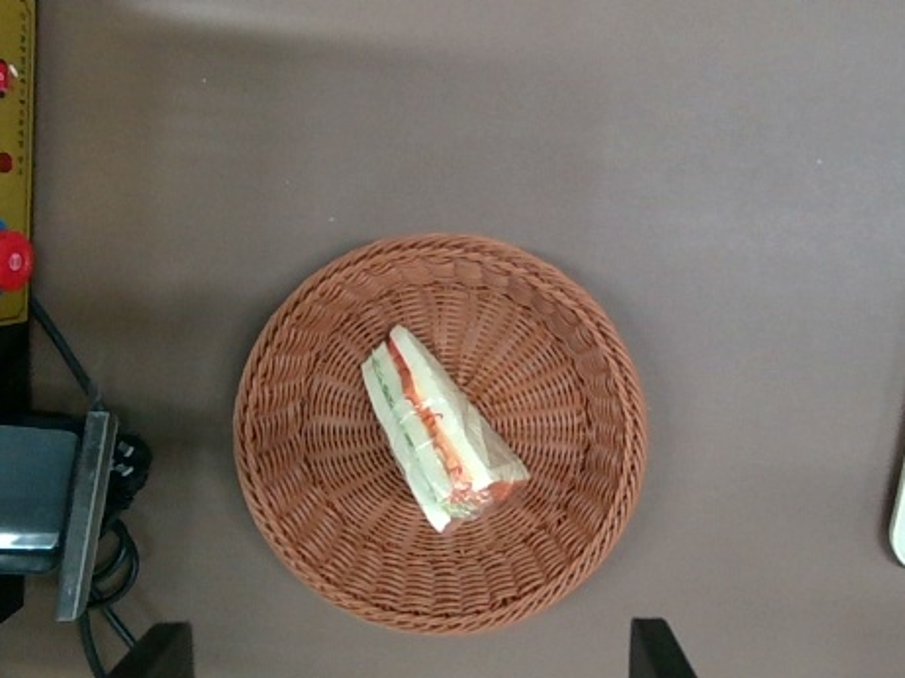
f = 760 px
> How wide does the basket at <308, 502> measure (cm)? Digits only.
29.5
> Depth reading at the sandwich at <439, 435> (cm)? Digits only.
49.7
